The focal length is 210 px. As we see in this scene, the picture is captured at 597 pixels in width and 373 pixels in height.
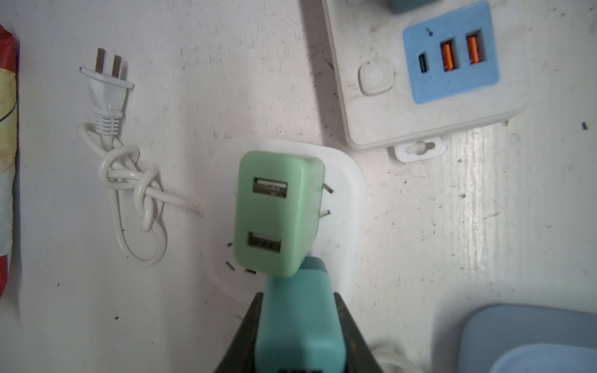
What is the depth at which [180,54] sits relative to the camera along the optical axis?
6.45 inches

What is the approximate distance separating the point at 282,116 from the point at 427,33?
88 millimetres

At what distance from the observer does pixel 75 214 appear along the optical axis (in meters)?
0.21

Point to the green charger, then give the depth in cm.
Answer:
(274, 213), 7.2 cm

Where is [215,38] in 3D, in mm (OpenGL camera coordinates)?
(-61, 99, -155)

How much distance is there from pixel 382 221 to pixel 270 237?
8.9cm

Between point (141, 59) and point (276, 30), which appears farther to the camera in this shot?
point (141, 59)

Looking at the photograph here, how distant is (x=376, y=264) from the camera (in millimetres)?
137

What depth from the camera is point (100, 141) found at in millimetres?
169

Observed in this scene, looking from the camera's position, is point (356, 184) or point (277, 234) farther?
point (356, 184)

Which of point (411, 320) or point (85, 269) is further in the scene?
point (85, 269)

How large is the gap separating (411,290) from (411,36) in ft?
0.44

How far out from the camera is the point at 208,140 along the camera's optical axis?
163 mm

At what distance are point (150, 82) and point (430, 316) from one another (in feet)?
0.85

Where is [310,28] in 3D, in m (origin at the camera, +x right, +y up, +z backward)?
(0.009, 0.094, -0.137)

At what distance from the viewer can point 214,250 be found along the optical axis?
0.17 metres

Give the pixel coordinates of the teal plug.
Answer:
(297, 322)

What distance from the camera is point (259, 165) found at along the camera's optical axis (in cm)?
7.1

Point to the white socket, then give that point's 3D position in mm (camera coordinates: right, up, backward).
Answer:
(349, 181), at (32, 0, -131)

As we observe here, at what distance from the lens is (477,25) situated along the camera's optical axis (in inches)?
3.55
